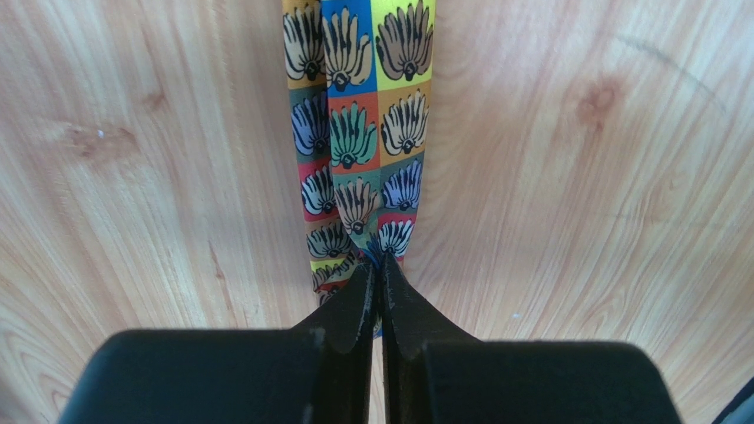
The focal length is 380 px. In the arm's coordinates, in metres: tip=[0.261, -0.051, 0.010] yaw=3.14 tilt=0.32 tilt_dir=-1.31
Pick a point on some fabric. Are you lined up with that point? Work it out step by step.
Fabric: at (357, 40)
Spot straight below the gripper: (382, 253)
Offset right in the picture ~ -0.005 m
Offset up in the picture ~ 0.081 m
Picture right, in the arm's axes = (cos(yaw), sin(yaw)) = (cos(3.14), sin(3.14)) = (-1.000, 0.002)
Picture up, in the arm's axes = (-sin(yaw), cos(yaw)) = (-0.002, -1.000)
Move = offset right * picture right + offset up * picture up = -0.005 * (-1.000, 0.002) + 0.081 * (-0.002, -1.000) = (0.005, -0.081) m
New position = tip + move = (0.261, -0.051) + (0.005, -0.081) = (0.266, -0.132) m
Distance to move = sqrt(0.005**2 + (-0.081)**2) = 0.081 m
Lined up (within 0.02 m)? 0.081 >= 0.02, so no
